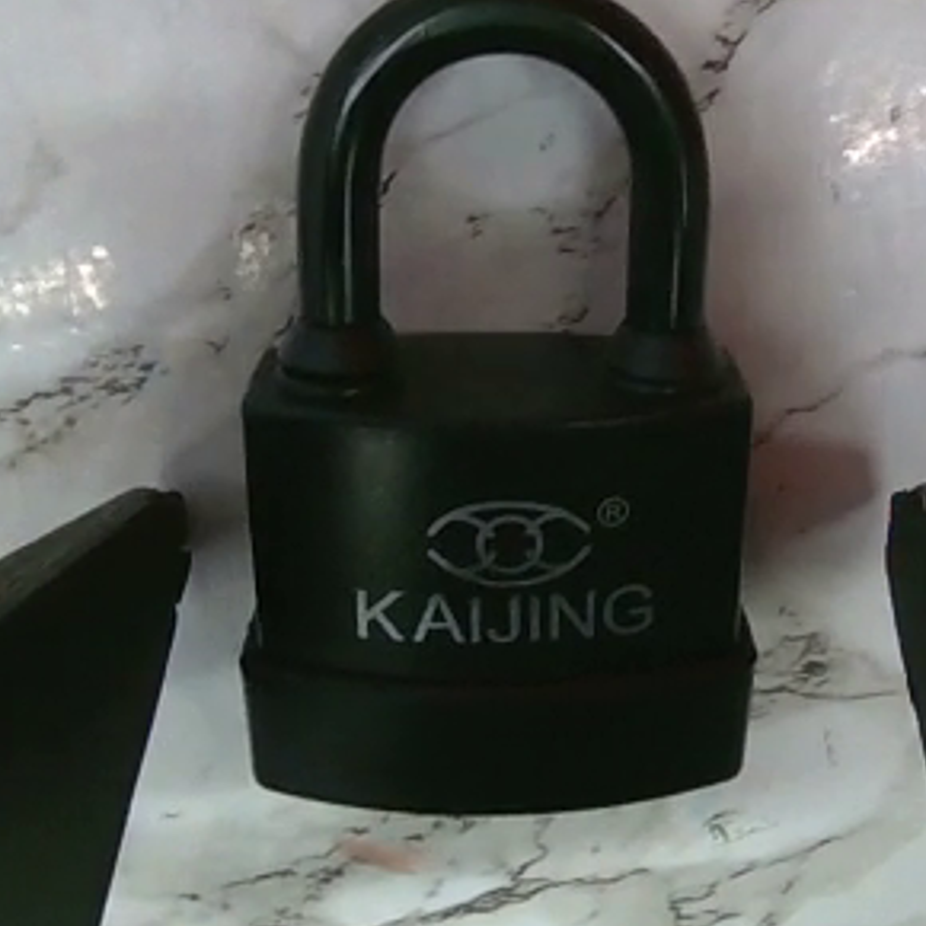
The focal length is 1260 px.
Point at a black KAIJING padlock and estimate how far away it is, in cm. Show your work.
Location: (499, 515)
Edge pixels: (247, 392), (745, 392)
Size in pixels = 745 - 247 = 498 px
True size ≈ 5.2 cm
Distance from the camera = focal length * true size / size in pixels = 1260 * 5.2 / 498 = 13.2 cm
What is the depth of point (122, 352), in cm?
14.3
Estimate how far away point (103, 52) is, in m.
0.129
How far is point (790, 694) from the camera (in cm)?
17.2
